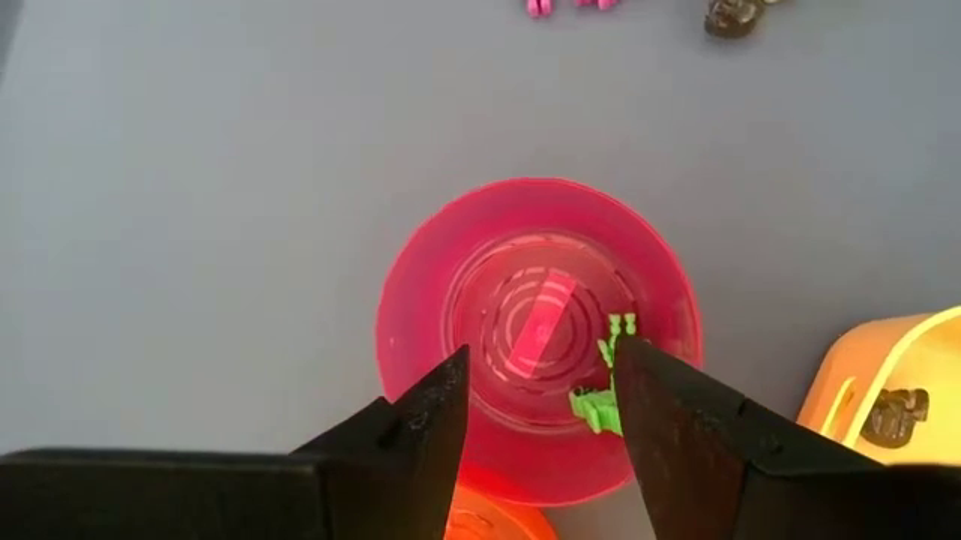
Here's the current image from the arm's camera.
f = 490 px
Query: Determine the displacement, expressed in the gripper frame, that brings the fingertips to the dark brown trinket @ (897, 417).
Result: right by 5.5 in / down by 2.1 in / forward by 2.0 in
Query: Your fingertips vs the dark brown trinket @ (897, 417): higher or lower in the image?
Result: higher
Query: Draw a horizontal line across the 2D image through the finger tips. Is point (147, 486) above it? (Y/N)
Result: N
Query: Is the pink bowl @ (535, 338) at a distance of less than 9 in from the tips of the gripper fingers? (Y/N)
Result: Y
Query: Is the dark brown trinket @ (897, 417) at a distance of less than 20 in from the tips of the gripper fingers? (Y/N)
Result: Y
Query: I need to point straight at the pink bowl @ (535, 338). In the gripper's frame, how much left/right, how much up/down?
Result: right by 0.5 in / down by 1.7 in
